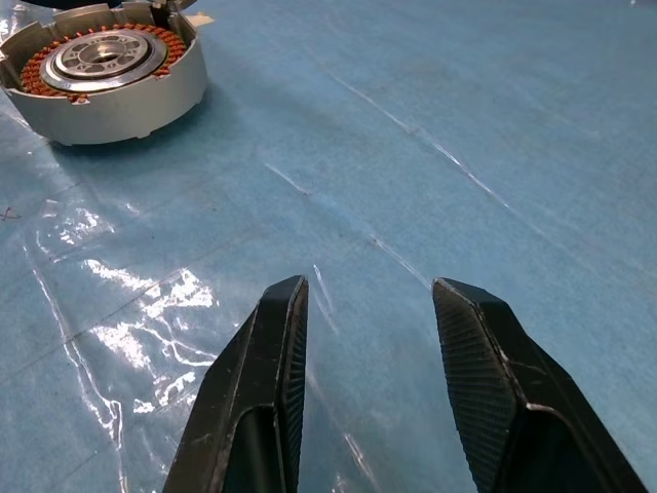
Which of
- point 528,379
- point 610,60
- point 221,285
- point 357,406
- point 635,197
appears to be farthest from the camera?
point 610,60

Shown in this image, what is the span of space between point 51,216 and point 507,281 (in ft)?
0.640

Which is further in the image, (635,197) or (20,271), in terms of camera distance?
(635,197)

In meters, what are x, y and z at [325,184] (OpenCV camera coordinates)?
(0.001, -0.031, 0.189)

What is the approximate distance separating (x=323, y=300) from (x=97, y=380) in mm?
82

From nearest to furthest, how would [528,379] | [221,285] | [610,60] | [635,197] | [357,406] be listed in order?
[528,379]
[357,406]
[221,285]
[635,197]
[610,60]

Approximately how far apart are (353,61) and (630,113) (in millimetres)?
164

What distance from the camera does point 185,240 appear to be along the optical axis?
0.554ft

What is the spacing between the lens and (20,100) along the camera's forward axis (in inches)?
6.95

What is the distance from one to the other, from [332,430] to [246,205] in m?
0.101

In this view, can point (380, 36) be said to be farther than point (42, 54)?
Yes

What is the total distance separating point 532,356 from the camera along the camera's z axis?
6.7 centimetres

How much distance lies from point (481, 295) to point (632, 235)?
0.451 ft

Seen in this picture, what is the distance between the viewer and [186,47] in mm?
218

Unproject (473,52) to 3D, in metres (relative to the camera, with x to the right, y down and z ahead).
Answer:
(0.100, -0.132, 0.266)

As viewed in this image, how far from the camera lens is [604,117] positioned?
0.738 feet

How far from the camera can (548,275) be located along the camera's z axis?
161 millimetres

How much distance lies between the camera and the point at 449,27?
0.287 meters

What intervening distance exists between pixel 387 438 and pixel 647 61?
0.979 ft

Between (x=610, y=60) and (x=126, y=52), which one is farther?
(x=610, y=60)

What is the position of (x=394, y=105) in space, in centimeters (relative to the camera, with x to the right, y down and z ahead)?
(4.0, -8.2, 22.8)

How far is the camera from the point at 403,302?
0.499 feet

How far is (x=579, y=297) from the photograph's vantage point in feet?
0.508
